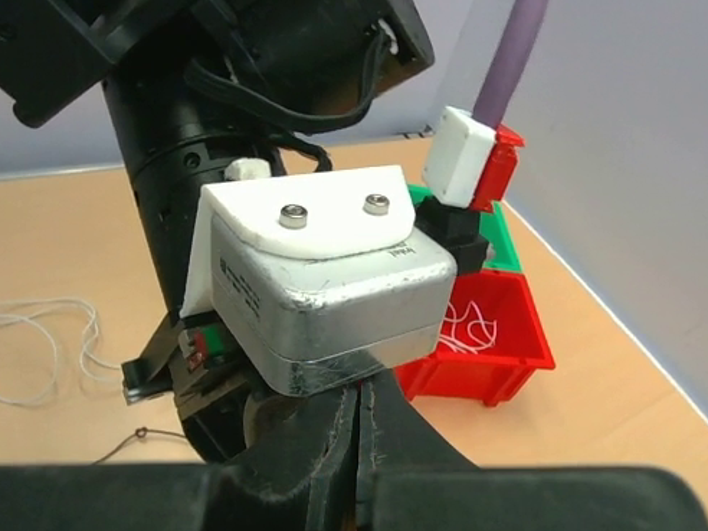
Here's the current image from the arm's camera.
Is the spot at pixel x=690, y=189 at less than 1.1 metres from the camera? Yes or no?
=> Yes.
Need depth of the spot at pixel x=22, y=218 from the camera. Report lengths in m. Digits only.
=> 0.578
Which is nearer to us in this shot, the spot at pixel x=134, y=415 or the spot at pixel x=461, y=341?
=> spot at pixel x=134, y=415
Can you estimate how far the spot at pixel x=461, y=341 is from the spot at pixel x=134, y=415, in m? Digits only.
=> 0.323
